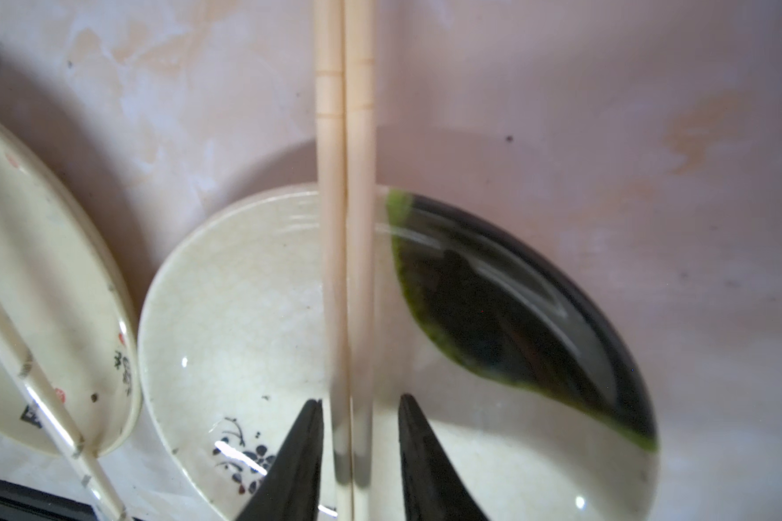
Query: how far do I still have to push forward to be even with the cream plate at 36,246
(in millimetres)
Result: 39 millimeters
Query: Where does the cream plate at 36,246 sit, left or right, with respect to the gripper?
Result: left
